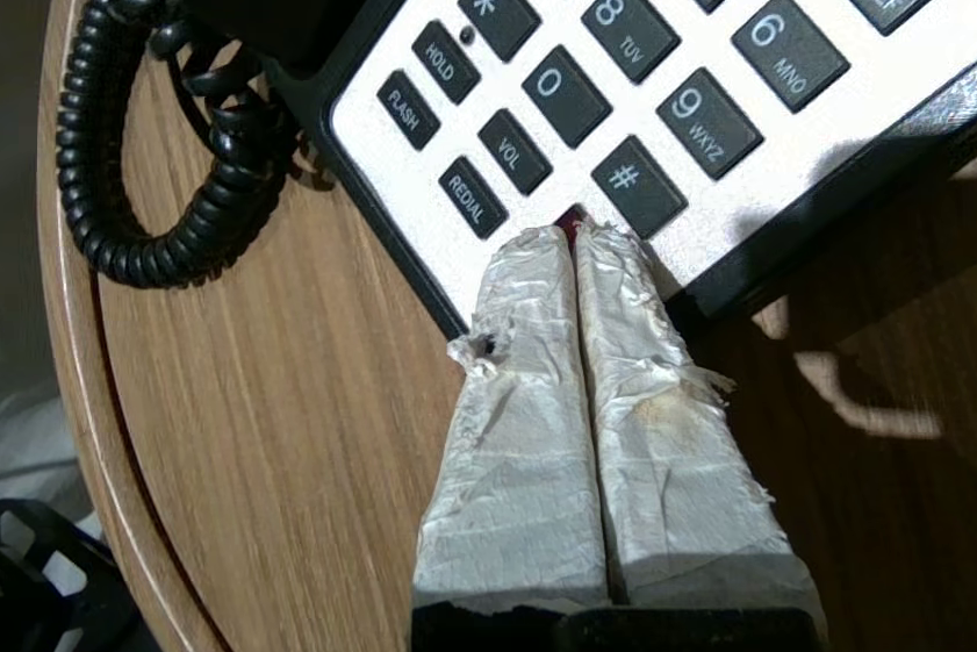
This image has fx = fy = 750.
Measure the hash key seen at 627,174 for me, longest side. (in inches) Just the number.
0.6
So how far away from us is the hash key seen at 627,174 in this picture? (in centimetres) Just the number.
12.4
